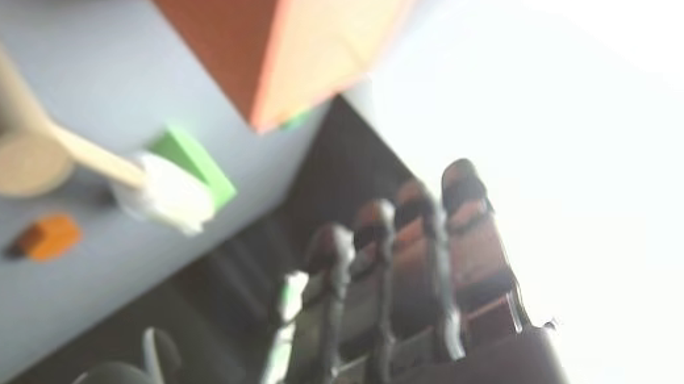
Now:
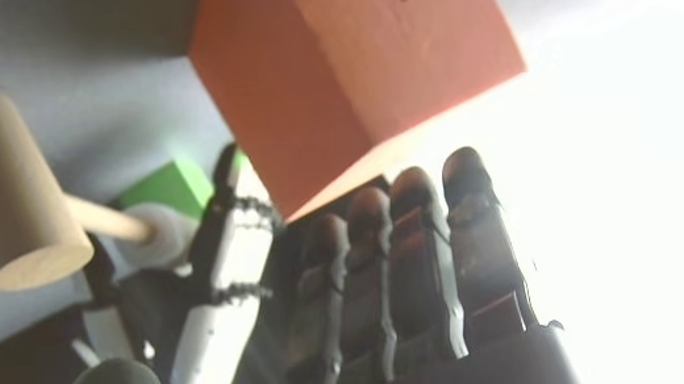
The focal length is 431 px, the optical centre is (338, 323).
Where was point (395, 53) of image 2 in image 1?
out of view
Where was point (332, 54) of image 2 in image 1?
out of view
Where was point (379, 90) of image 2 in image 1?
out of view
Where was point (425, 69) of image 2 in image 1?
out of view
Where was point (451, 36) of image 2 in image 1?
out of view
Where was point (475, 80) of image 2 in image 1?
out of view
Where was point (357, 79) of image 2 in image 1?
out of view
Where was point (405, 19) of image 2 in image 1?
out of view
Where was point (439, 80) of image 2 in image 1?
out of view
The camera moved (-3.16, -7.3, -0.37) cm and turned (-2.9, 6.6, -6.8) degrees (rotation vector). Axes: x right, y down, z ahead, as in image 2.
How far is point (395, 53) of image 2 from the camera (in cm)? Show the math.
Match in image 1: out of view, so can't triangulate
Depth by eye ≈ 16.2 cm
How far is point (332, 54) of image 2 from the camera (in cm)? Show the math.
Match in image 1: out of view, so can't triangulate
Depth by eye ≈ 15.3 cm
